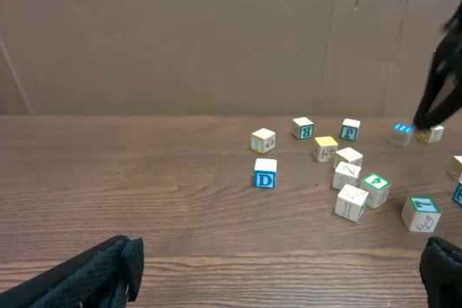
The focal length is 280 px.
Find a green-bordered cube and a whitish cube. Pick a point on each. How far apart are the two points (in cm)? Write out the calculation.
Green-bordered cube: at (420, 214), depth ≈ 32.1 cm
Whitish cube: at (350, 203), depth ≈ 33.6 cm
Difference in the image plane ≈ 7.8 cm
Depth difference = 33.6 − 32.1 = 1.5 cm
Distance = √(difference in the image plane² + depth difference²) = √(7.8² + 1.5²) = 7.9 cm
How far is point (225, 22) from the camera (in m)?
0.53
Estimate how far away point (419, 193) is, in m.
0.40
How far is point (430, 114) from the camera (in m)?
0.27
